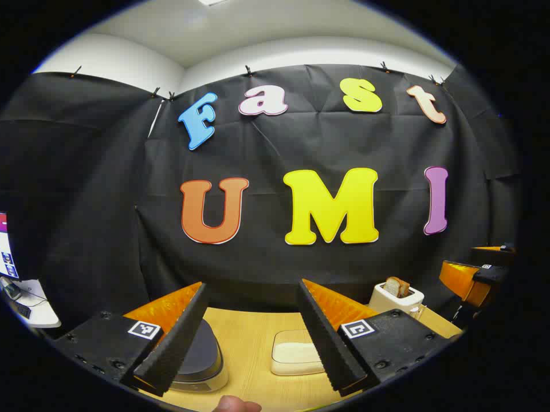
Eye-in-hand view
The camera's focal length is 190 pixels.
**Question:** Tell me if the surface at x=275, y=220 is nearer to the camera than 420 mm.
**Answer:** No

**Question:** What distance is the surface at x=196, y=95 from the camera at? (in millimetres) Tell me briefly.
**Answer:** 765 mm, roughly.

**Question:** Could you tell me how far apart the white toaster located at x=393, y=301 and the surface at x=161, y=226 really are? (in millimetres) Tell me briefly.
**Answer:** Somewhere around 924 mm.

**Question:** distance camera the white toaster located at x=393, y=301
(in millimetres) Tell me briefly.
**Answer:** Somewhere near 351 mm.

